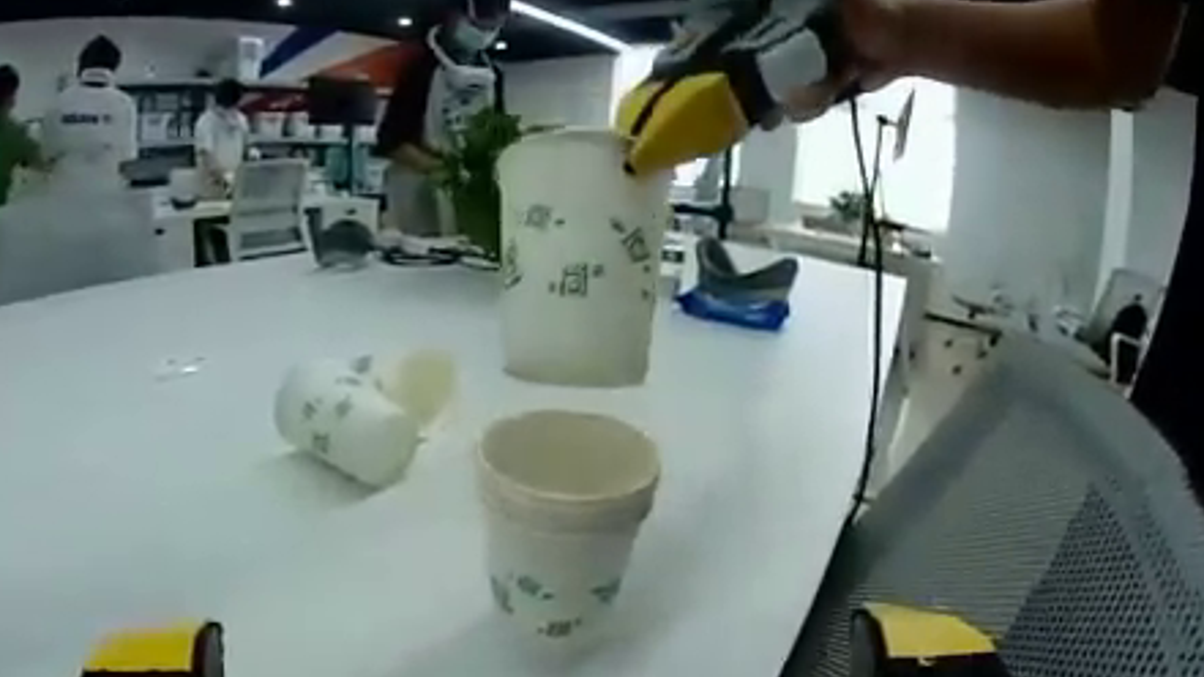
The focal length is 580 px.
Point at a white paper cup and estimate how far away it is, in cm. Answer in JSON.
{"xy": [566, 479], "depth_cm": 24.4}
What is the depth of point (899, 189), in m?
4.42
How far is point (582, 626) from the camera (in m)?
0.23
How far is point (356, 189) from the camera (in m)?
4.15
